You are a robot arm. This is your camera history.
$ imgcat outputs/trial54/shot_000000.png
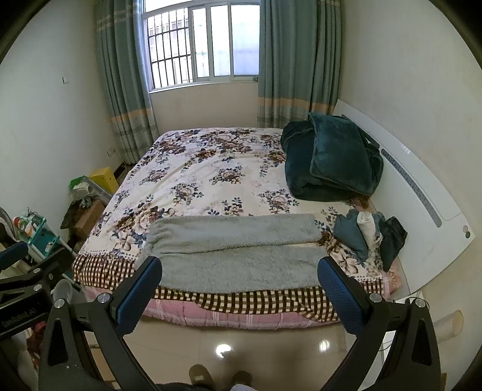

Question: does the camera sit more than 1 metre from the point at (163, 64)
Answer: yes

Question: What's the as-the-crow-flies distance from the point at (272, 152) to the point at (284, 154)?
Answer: The point at (284, 154) lies at a distance from the point at (272, 152) of about 0.10 metres.

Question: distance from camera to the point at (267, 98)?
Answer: In camera coordinates, the point at (267, 98) has a depth of 1.73 metres.

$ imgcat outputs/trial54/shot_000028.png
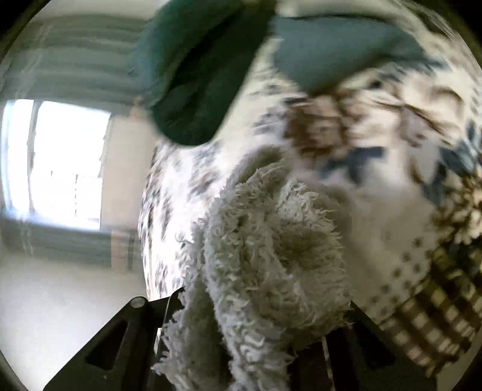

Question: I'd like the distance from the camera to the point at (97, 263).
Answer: The estimated depth of the point at (97, 263) from the camera is 1.84 metres.

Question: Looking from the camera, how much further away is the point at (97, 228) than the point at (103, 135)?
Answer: Along the optical axis, the point at (97, 228) lies beyond the point at (103, 135) by 0.41 metres.

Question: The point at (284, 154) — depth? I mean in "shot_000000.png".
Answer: The point at (284, 154) appears at a camera distance of 1.45 metres.

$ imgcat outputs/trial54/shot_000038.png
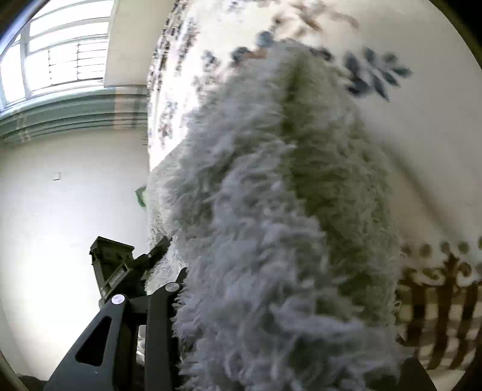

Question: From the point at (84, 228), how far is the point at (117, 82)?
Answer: The vector from the point at (84, 228) to the point at (117, 82) has a length of 1.54 metres.

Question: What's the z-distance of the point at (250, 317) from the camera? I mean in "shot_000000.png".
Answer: The point at (250, 317) sits 0.64 metres from the camera.

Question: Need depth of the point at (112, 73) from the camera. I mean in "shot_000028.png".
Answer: The camera is separated from the point at (112, 73) by 0.95 metres.

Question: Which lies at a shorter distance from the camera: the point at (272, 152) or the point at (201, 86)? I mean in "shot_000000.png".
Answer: Between the point at (272, 152) and the point at (201, 86), the one more in the foreground is the point at (272, 152).

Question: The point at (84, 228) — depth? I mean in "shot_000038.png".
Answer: The picture puts the point at (84, 228) at a depth of 1.37 metres.

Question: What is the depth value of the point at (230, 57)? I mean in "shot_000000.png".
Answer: The point at (230, 57) lies at roughly 1.59 metres from the camera.

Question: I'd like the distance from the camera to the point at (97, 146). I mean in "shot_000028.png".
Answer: From where the picture was taken, the point at (97, 146) is about 1.35 metres away.

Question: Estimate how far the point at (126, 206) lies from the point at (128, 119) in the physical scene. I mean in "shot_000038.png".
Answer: The point at (126, 206) lies at a distance from the point at (128, 119) of about 1.02 metres.

